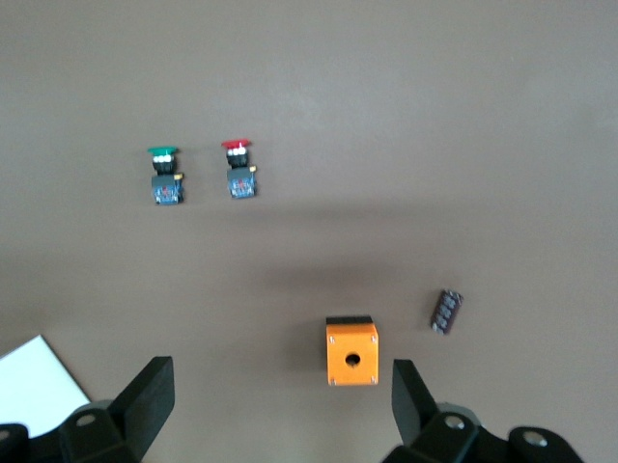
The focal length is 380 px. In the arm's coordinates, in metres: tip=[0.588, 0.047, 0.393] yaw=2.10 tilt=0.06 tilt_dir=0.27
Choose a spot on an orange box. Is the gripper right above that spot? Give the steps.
Orange box: pixel (351, 335)
Spot straight below the gripper: (305, 226)
Error right in the image ≈ 0.062 m
Error up in the image ≈ -0.146 m
Image right, in the arm's axes = (cos(yaw), sin(yaw)) = (cos(2.10), sin(2.10)) = (-0.505, 0.863)
Image up, in the arm's axes = (-sin(yaw), cos(yaw)) = (-0.863, -0.505)
Move = error right · image right + error up · image up = 0.062 · (-0.505, 0.863) + (-0.146) · (-0.863, -0.505) = (0.095, 0.127) m
Target = tip + move = (0.588, 0.047) + (0.095, 0.127) = (0.683, 0.174) m
Length of the move = √(0.095² + 0.127²) = 0.159 m
Lined up (within 0.02 m)? 0.159 ≥ 0.02, so no
